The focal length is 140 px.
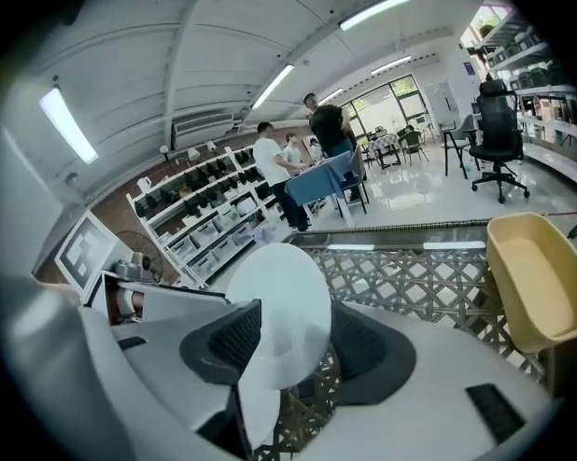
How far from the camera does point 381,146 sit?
2583mm

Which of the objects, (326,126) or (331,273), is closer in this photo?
(331,273)

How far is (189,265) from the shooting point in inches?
78.07

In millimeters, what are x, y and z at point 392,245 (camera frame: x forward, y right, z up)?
(226, 195, -29)

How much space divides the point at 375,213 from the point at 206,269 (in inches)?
104.20

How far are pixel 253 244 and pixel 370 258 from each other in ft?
8.945

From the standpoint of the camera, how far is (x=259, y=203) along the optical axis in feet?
9.563

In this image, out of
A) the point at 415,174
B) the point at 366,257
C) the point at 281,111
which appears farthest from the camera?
the point at 281,111

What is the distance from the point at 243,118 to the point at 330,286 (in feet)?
13.497

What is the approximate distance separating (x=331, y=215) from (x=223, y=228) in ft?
6.091

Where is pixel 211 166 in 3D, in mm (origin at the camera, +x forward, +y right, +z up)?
(2311, -1429, 1184)

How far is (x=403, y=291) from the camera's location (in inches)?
5.99

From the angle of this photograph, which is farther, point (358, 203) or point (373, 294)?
point (358, 203)

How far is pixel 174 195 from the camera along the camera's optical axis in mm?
1956

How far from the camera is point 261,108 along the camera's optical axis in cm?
311.7

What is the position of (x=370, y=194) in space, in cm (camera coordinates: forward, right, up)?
(207.4, 133.7, 59.7)

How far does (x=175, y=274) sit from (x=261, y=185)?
2.515m

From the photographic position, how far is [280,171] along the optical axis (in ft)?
5.794

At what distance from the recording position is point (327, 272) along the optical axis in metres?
0.271

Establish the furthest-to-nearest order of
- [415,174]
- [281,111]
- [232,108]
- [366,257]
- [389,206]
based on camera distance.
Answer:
1. [281,111]
2. [232,108]
3. [415,174]
4. [389,206]
5. [366,257]

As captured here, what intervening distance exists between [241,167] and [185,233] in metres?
1.678

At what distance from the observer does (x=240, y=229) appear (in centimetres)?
257.2

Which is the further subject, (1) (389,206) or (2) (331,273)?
(1) (389,206)
